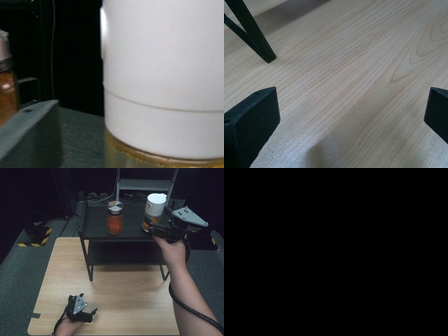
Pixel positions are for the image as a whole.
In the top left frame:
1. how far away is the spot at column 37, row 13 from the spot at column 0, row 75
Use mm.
About 1089 millimeters.
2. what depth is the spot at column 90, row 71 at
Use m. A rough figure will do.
It's about 1.28 meters away.
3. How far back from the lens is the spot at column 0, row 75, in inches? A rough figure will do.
Estimated at 6 inches.
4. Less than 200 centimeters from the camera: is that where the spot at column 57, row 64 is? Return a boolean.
True
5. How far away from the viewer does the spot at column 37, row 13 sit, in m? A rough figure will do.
It's roughly 1.18 meters from the lens.
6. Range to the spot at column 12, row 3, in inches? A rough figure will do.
Looks like 46 inches.
